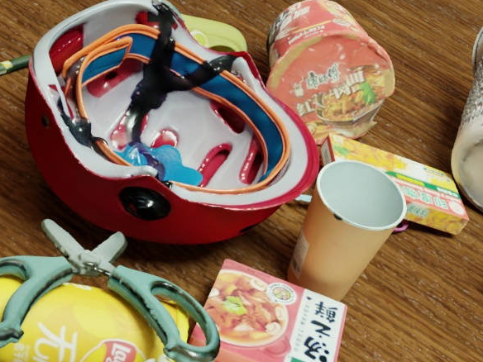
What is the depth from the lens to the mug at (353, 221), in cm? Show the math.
Edge pixels: (371, 165), (321, 294)
Actual span parallel to the image plane ≈ 12.0 cm
Apparent span = √((371 − 321)² + (294 − 165)²) = 138 px
Focal length ≈ 760 px
Distance from the camera = focal length × actual span ÷ apparent span = 760 × 12.0 ÷ 138 = 66.1 cm
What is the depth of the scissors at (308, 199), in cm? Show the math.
Edge pixels: (295, 199), (407, 228)
Actual span parallel to the image plane ≈ 11.8 cm
Apparent span = √((407 − 295)² + (228 − 199)²) = 116 px
Distance from the camera = focal length × actual span ÷ apparent span = 760 × 11.8 ÷ 116 = 77.3 cm
